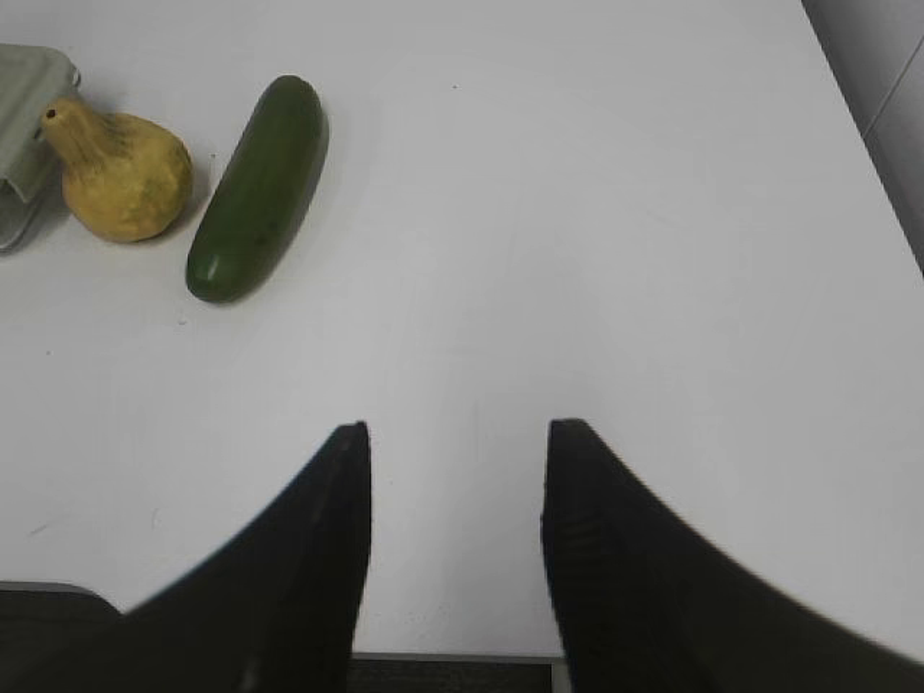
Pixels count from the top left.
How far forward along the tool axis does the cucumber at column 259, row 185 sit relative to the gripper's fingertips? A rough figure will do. 32 centimeters.
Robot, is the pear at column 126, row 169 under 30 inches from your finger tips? Yes.
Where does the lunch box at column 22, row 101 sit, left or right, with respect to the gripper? Left.
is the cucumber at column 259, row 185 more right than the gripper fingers No.
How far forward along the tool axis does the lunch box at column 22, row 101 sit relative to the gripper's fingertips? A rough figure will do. 34 centimeters.
